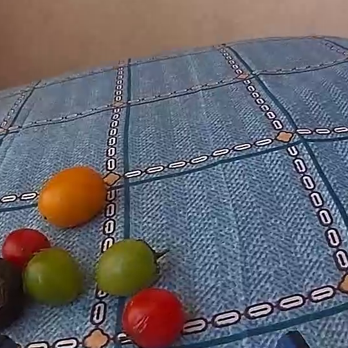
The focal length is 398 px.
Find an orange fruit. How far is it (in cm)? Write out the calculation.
Pixel: (72, 196)
Edges: (39, 213), (105, 181)
Size in the image = sqrt((105 - 39)^2 + (213 - 181)^2) = 73 px
Physical size: about 4.5 cm
Distance = focal length * physical size / size in the image = 398 * 4.5 / 73 = 24.5 cm
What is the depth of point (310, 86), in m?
0.31
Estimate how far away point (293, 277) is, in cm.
18.5
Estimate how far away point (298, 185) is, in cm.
23.0
